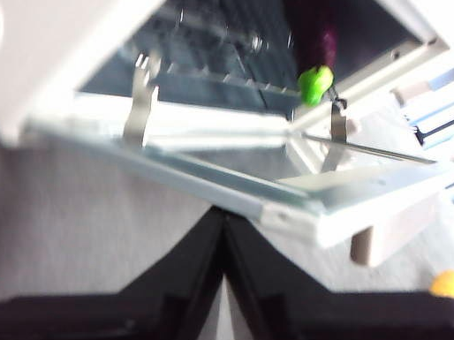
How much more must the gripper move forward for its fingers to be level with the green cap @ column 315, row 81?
Close to 16.6 cm.
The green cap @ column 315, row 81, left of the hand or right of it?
From what I can see, right.
